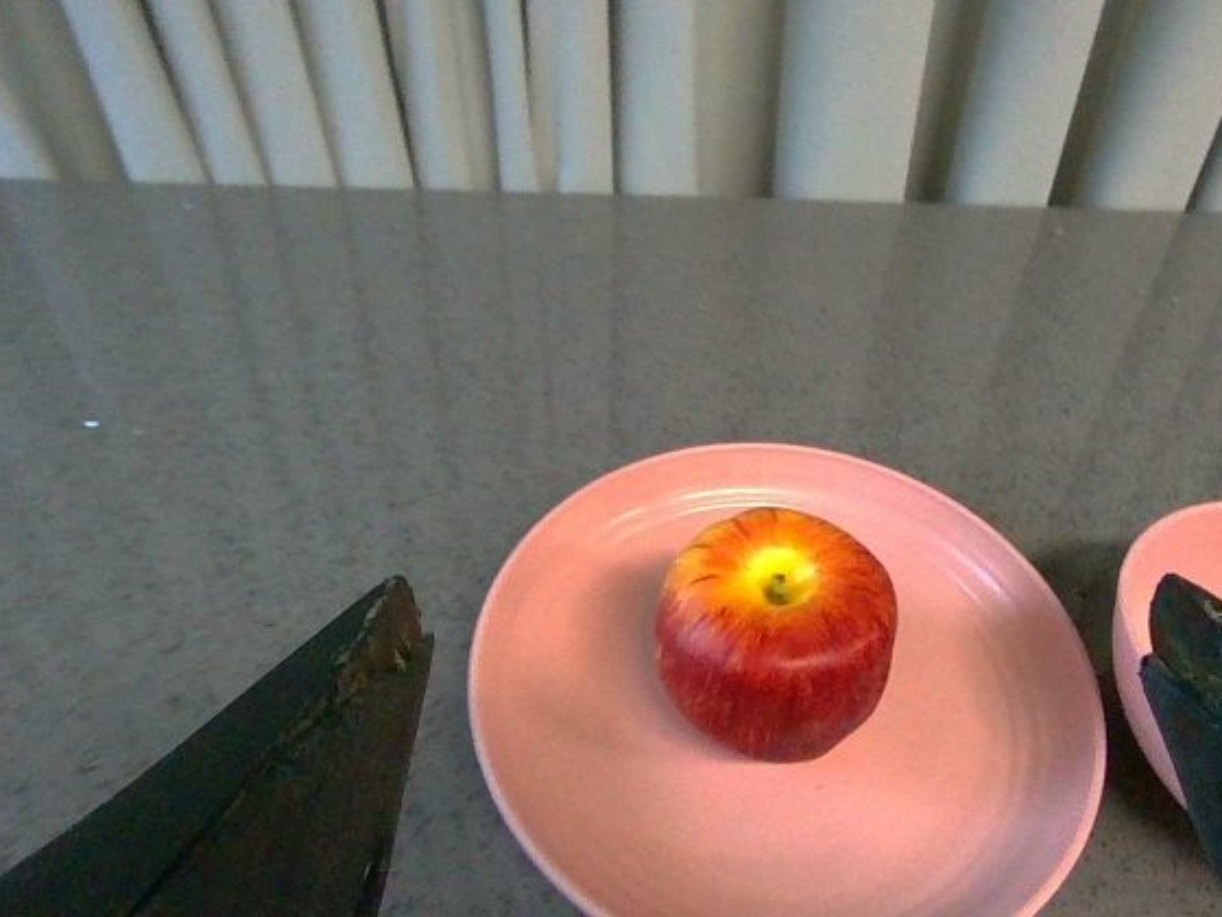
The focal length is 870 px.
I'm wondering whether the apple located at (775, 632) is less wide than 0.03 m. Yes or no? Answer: no
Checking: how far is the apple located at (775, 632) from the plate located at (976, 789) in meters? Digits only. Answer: 0.090
